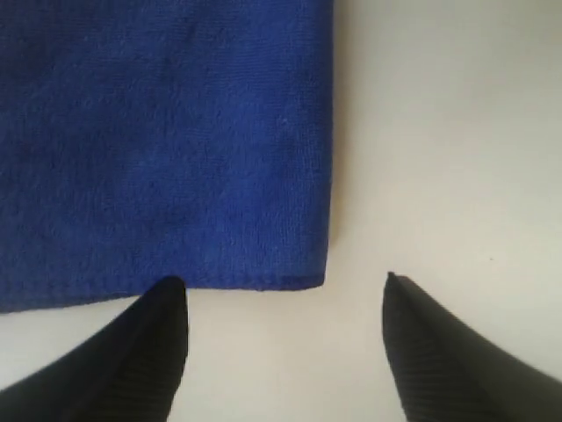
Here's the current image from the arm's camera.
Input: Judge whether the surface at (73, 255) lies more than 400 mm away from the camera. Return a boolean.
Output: false
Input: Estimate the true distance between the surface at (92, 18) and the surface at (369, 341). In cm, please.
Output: 17.3 cm
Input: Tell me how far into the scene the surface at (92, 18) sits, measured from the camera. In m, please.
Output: 0.158 m
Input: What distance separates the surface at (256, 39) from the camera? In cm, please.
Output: 16.4 cm
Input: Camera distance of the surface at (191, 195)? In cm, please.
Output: 17.0 cm
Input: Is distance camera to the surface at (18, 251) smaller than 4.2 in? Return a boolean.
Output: false
